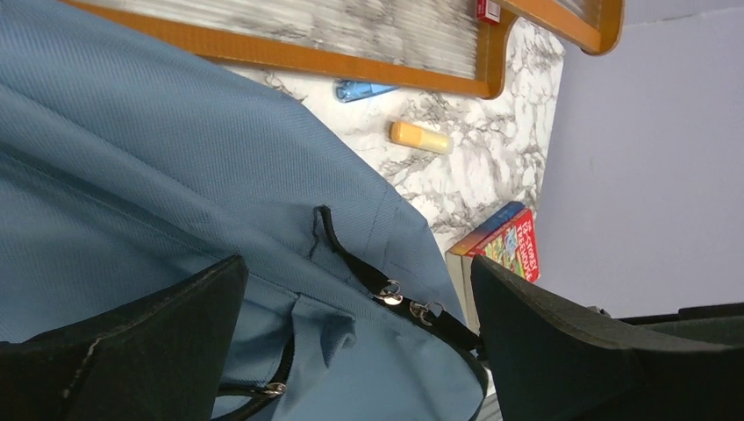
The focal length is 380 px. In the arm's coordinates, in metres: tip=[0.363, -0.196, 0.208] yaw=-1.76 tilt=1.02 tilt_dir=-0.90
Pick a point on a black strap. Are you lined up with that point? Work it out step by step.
Black strap: pixel (447, 328)
Going straight down, the gripper lands at: (175, 210)
Offset right in the picture ≈ 0.034 m
Offset up in the picture ≈ -0.032 m
Picture right, in the arm's axes = (cos(yaw), sin(yaw)) = (cos(-1.76), sin(-1.76)) = (-0.188, -0.982)
Picture up, in the arm's axes = (-sin(yaw), cos(yaw)) = (0.982, -0.188)
Move = offset right × picture right + offset up × picture up = 0.034 × (-0.188, -0.982) + (-0.032) × (0.982, -0.188) = (-0.038, -0.027) m
Target = tip + move = (0.363, -0.196) + (-0.038, -0.027) = (0.325, -0.223) m
Distance to move = √((-0.038)² + (-0.027)²) = 0.047 m
Lined up (within 0.02 m)? 0.047 ≥ 0.02, so no
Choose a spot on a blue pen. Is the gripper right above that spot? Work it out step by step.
Blue pen: pixel (352, 89)
Going straight down, the gripper lands at: (175, 210)
Offset right in the picture ≈ 0.165 m
Offset up in the picture ≈ 0.100 m
Picture right, in the arm's axes = (cos(yaw), sin(yaw)) = (cos(-1.76), sin(-1.76)) = (-0.188, -0.982)
Picture up, in the arm's axes = (-sin(yaw), cos(yaw)) = (0.982, -0.188)
Move = offset right × picture right + offset up × picture up = 0.165 × (-0.188, -0.982) + 0.100 × (0.982, -0.188) = (0.067, -0.181) m
Target = tip + move = (0.363, -0.196) + (0.067, -0.181) = (0.430, -0.377) m
Distance to move = √(0.067² + (-0.181)²) = 0.193 m
Lined up (within 0.02 m)? 0.193 ≥ 0.02, so no
